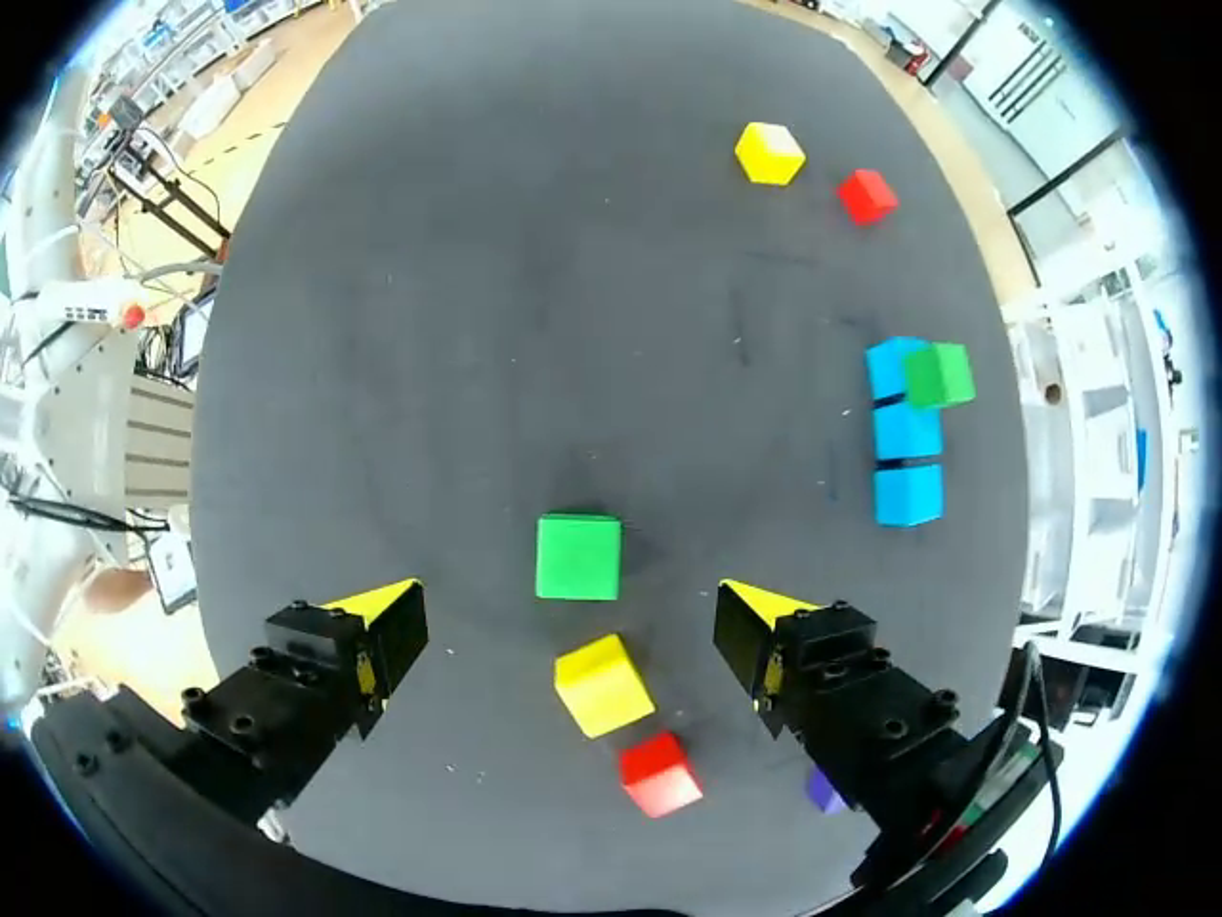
[INFO] the green cube at pixel (579,545) est. width: 3.0 cm
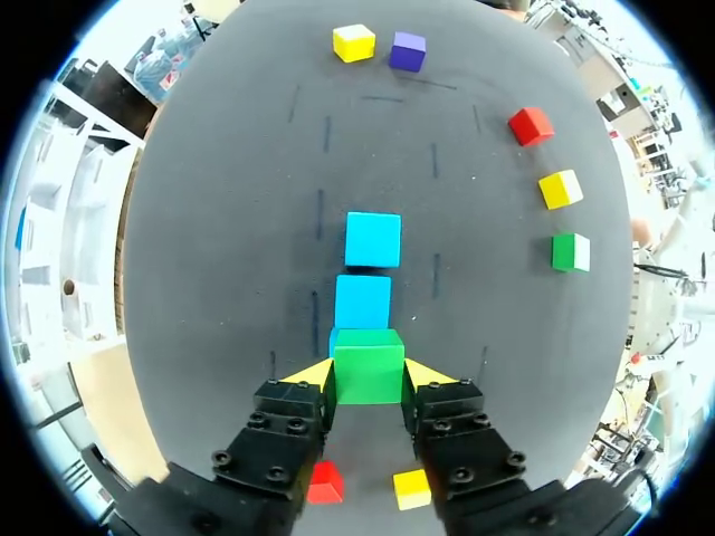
[INFO] the blue cube at pixel (373,239) est. width: 3.0 cm
